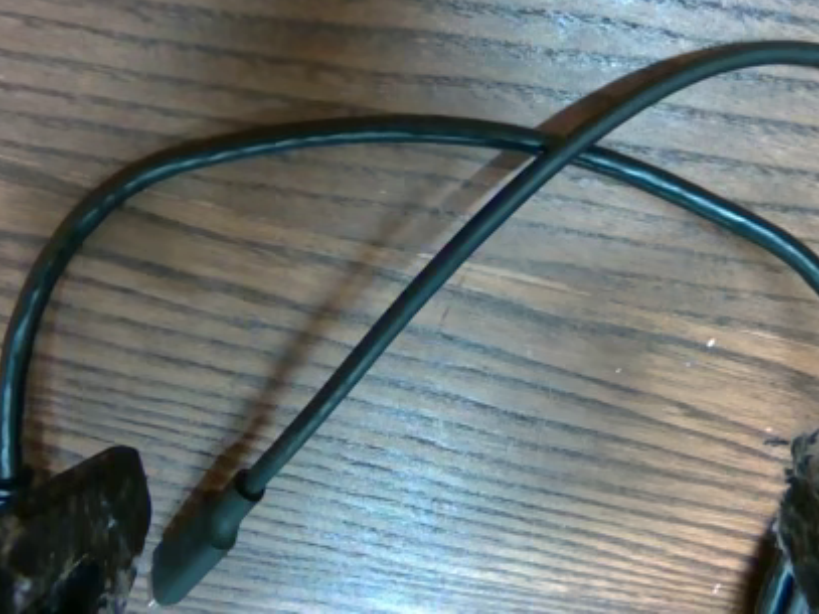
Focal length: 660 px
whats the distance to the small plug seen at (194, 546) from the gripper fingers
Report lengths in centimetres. 6.4 centimetres
